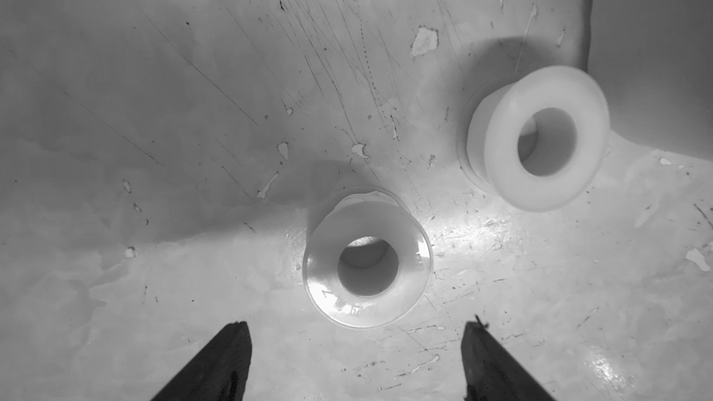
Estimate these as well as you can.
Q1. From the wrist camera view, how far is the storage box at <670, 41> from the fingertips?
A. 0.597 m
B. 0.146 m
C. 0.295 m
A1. B

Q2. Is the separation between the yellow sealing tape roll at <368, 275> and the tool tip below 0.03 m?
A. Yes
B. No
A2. B

